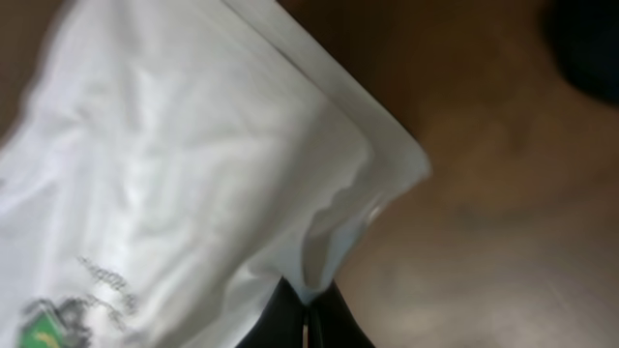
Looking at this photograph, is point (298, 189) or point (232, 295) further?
point (232, 295)

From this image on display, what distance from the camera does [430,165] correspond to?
0.203 metres

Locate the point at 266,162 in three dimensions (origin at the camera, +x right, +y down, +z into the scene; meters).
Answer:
(-0.031, -0.007, 0.243)

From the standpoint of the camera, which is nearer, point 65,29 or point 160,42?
point 160,42

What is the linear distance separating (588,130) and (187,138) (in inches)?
10.87

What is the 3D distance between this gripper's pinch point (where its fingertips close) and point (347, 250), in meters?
0.135

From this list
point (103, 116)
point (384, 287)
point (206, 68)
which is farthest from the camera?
point (103, 116)

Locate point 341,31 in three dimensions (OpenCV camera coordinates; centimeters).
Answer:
(2.4, -9.7, 21.6)

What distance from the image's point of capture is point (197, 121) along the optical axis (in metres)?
0.262

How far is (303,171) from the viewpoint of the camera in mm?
231

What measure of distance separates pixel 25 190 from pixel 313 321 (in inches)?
16.84

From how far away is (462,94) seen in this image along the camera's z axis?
19.4 centimetres

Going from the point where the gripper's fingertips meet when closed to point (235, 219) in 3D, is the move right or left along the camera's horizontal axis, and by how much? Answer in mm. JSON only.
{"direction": "left", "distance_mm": 57}

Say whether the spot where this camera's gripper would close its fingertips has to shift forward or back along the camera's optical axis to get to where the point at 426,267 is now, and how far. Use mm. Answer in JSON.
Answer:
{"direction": "forward", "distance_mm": 114}

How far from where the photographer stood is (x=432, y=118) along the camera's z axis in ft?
0.658

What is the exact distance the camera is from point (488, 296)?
19.7cm

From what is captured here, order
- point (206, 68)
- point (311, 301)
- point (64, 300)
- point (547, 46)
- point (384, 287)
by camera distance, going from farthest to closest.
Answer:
1. point (64, 300)
2. point (206, 68)
3. point (384, 287)
4. point (547, 46)
5. point (311, 301)

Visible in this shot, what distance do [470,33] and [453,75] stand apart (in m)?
0.026

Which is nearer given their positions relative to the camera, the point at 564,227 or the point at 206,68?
the point at 564,227

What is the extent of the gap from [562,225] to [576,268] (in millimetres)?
26

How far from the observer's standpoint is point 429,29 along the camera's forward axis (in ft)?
0.647

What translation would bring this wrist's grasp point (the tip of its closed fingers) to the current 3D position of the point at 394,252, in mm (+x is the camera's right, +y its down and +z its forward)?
(60, 20, 120)

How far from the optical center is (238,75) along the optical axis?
0.809 feet

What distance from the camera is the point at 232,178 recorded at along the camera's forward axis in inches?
10.02

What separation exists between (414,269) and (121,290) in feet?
0.917

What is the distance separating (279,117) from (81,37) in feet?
0.745

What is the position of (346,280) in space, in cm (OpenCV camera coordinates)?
(2.9, 7.9, 22.8)
